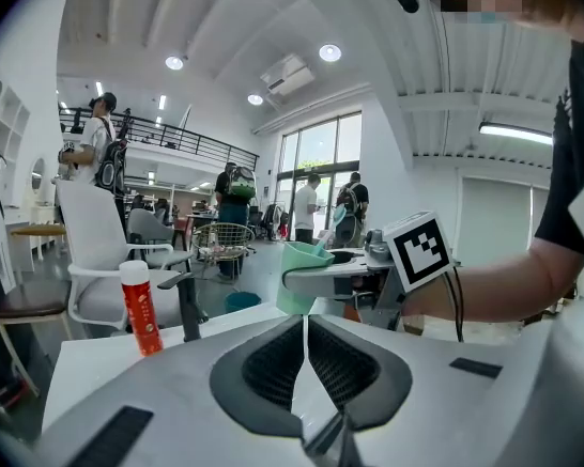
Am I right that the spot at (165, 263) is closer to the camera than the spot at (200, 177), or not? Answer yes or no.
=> yes
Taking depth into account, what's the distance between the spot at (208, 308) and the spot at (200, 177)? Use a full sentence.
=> The real-world distance between the spot at (208, 308) and the spot at (200, 177) is approximately 5.57 meters.
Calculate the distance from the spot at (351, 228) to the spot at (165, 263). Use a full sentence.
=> Going straight from the spot at (351, 228) to the spot at (165, 263) covers 2.08 meters.
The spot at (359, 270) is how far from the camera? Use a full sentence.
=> Along the camera's viewing axis, the spot at (359, 270) is 0.16 meters out.
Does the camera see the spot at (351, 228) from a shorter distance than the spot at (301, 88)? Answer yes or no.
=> yes
